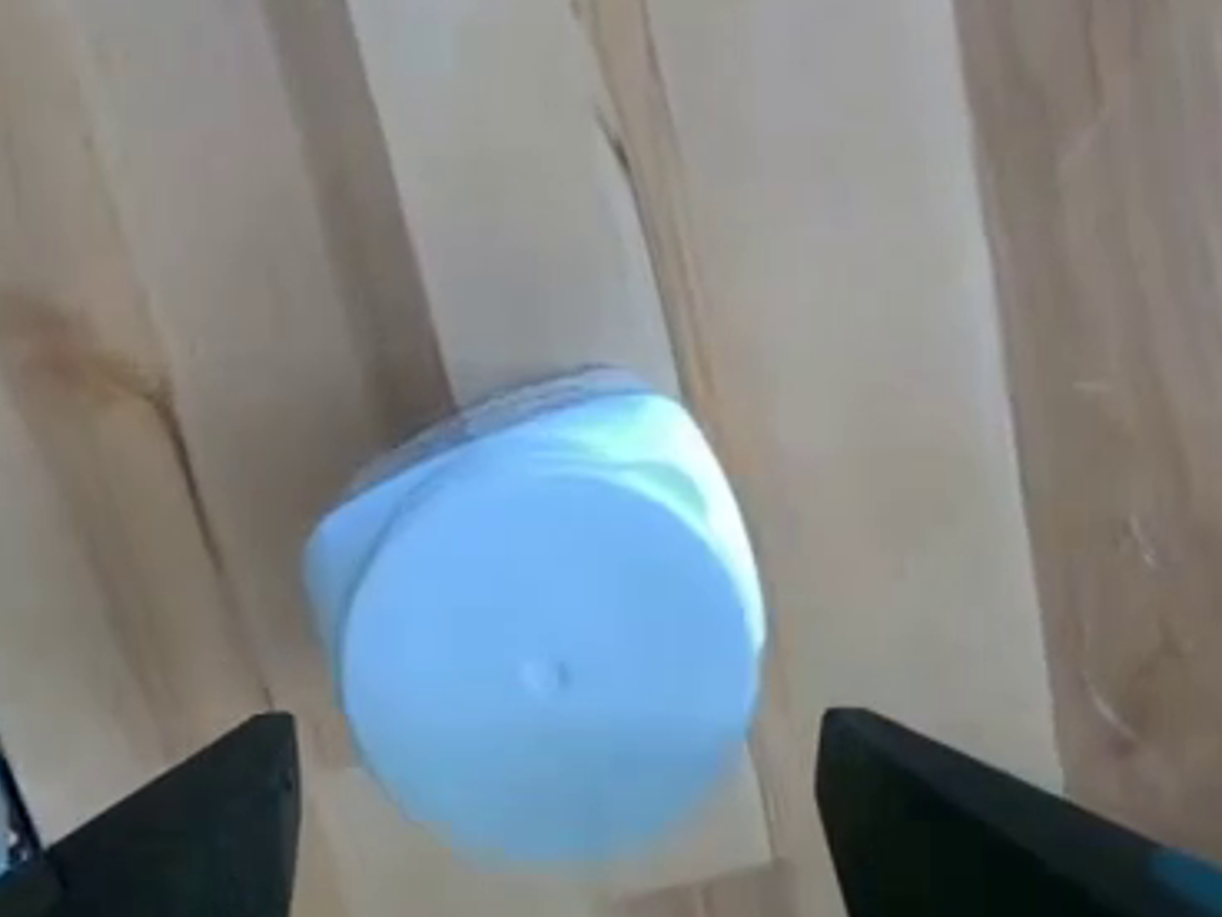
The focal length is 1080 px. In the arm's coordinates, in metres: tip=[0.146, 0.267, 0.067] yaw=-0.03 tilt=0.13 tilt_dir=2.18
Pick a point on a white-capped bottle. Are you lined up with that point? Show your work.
White-capped bottle: at (542, 656)
Where the gripper would land: (579, 753)
Gap right in the picture ≈ -0.003 m
Gap up in the picture ≈ 0.013 m
Picture right, in the arm's axes = (cos(yaw), sin(yaw)) = (cos(-0.03), sin(-0.03)) = (1.000, -0.030)
Picture up, in the arm's axes = (-sin(yaw), cos(yaw)) = (0.030, 1.000)
Move = gap right × picture right + gap up × picture up = -0.003 × (1.000, -0.030) + 0.013 × (0.030, 1.000) = (-0.003, 0.013) m
Goal = tip + move = (0.146, 0.267) + (-0.003, 0.013) = (0.143, 0.280) m
Length of the move = √((-0.003)² + 0.013²) = 0.013 m
Lined up (within 0.02 m)? 0.013 < 0.02, so yes
